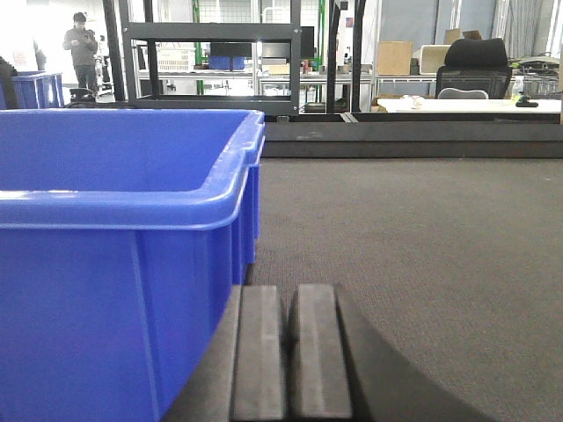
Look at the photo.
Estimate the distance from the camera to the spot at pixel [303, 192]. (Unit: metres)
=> 0.770 metres.
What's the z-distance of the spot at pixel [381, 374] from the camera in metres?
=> 0.077 metres.
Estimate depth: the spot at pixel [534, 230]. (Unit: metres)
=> 0.603 metres.
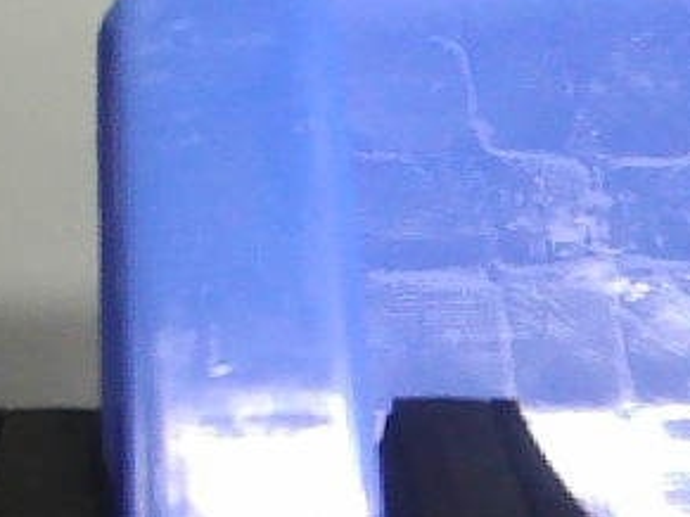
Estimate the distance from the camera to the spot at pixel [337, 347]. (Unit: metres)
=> 0.098 metres.
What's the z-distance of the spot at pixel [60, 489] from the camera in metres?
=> 0.094 metres.
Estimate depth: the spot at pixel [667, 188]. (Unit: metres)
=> 0.298 metres.
